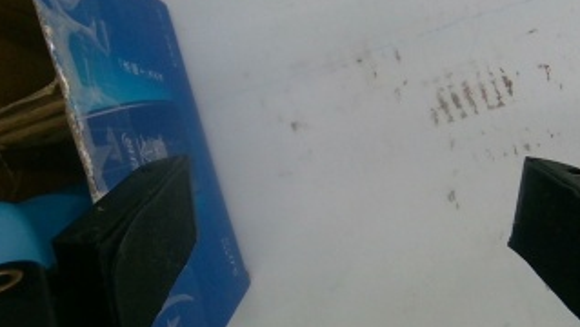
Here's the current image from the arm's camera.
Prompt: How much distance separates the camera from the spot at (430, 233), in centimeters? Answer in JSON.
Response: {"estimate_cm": 33.0}

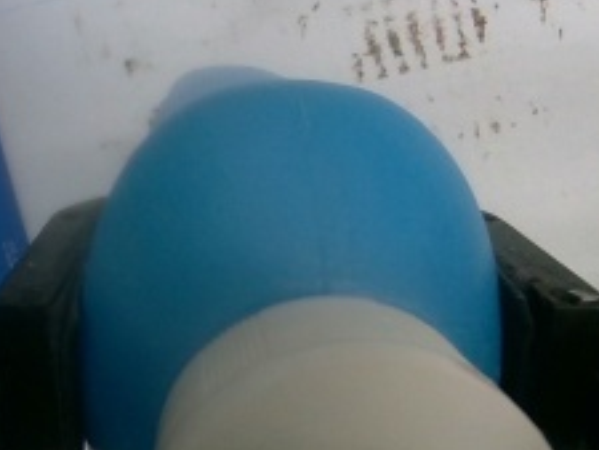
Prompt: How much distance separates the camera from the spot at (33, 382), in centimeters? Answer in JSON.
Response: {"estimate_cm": 7.2}

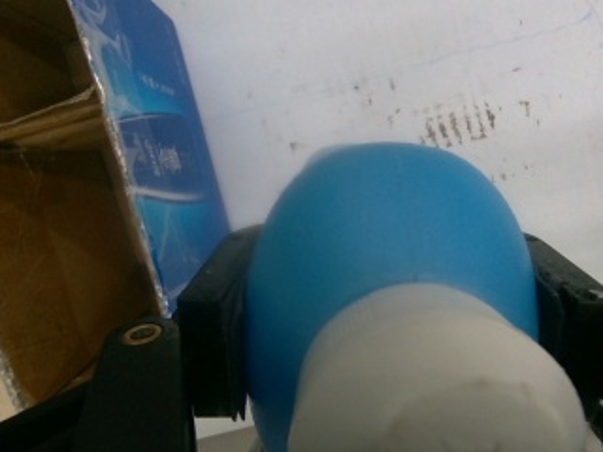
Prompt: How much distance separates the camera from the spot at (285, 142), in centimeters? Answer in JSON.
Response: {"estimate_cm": 37.0}

